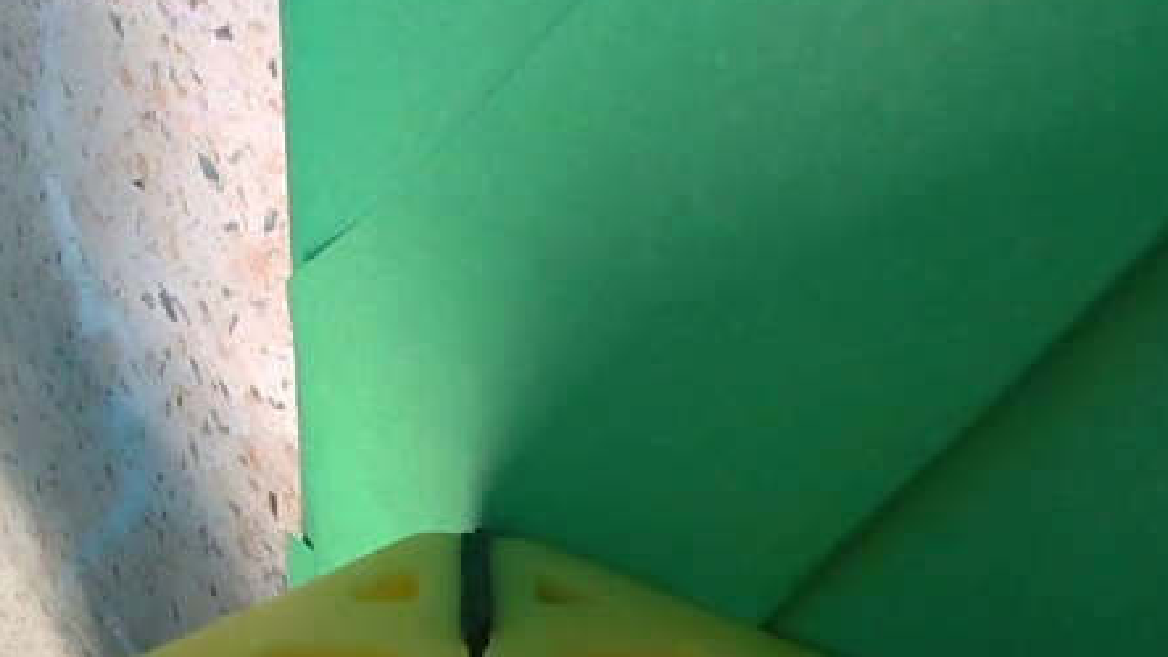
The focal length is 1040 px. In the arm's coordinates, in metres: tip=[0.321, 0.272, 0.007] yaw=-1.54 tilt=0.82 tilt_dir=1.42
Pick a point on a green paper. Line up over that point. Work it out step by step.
Green paper: at (955, 25)
Spot straight below the gripper: (499, 577)
Error right in the picture ~ 0.035 m
Error up in the picture ~ 0.055 m
Picture right, in the arm's axes = (cos(yaw), sin(yaw)) = (cos(-1.54), sin(-1.54)) = (0.031, -1.000)
Picture up, in the arm's axes = (-sin(yaw), cos(yaw)) = (1.000, 0.031)
Move = error right * picture right + error up * picture up = 0.035 * (0.031, -1.000) + 0.055 * (1.000, 0.031) = (0.056, -0.033) m
Target = tip + move = (0.321, 0.272) + (0.056, -0.033) = (0.377, 0.239) m
Length of the move = sqrt(0.056**2 + (-0.033)**2) = 0.065 m
Lined up before the move (within 0.02 m)? 0.065 >= 0.02, so no
